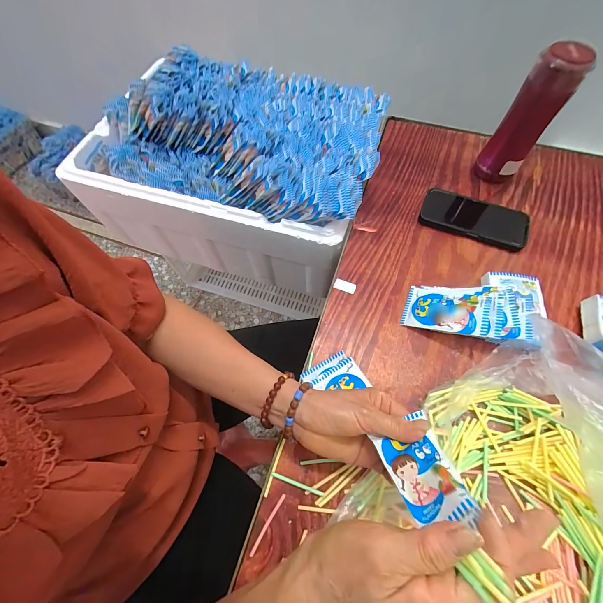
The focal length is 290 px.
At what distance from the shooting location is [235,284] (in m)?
1.169

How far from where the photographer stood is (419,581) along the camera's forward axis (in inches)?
6.69

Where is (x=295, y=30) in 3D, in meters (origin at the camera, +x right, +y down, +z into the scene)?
(-0.009, -0.390, 0.410)

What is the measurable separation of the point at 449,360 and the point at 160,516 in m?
0.400

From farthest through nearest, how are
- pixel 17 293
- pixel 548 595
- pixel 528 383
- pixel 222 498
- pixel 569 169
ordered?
pixel 569 169 → pixel 222 498 → pixel 528 383 → pixel 548 595 → pixel 17 293

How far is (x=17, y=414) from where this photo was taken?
182mm

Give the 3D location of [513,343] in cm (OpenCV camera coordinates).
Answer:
(26.4, 5.2, 35.4)

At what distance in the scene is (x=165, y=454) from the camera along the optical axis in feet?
1.078

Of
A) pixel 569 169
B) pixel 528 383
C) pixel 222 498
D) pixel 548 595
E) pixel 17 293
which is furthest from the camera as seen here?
pixel 569 169

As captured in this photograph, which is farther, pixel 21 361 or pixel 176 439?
pixel 176 439

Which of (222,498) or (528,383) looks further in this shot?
(222,498)

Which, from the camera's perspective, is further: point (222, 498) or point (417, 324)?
point (222, 498)

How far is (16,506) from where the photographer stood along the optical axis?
0.164 m

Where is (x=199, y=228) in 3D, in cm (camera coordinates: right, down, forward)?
(-19.8, -14.2, 55.1)

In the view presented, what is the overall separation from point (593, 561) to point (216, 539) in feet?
1.440

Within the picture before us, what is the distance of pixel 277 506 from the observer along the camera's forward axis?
0.311 metres

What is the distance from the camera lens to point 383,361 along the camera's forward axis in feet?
1.264

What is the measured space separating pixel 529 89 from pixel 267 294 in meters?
0.904

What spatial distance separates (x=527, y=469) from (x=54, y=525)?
0.429 metres

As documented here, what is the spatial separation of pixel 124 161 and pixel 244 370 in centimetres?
53.0

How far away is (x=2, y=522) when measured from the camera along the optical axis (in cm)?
15.7

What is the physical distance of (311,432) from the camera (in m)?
0.279

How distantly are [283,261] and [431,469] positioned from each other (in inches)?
16.68
